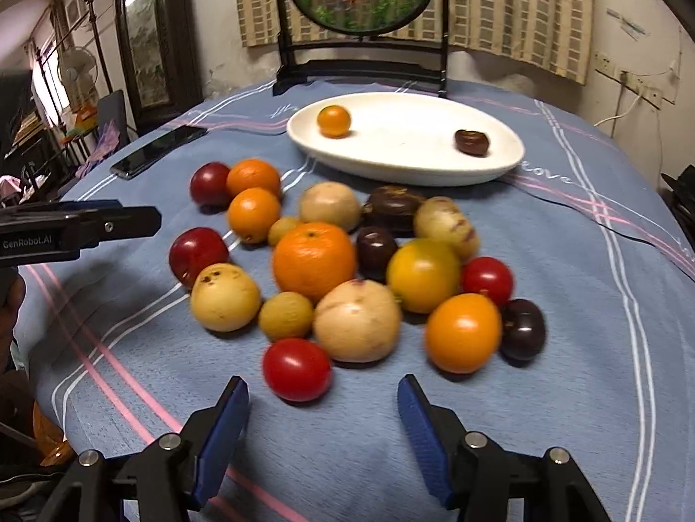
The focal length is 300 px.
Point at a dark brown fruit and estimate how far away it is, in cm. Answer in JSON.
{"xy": [471, 142], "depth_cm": 25.8}
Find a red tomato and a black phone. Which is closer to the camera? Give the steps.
Red tomato: at (297, 370), depth ≈ 12.0 cm
Black phone: at (159, 150), depth ≈ 36.6 cm
Comparison: 12.0 < 36.6
Closer to the camera: red tomato
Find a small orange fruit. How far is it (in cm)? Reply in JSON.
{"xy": [333, 121], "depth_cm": 29.2}
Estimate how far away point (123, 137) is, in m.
1.456
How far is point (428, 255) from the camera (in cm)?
14.3
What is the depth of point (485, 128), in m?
0.291
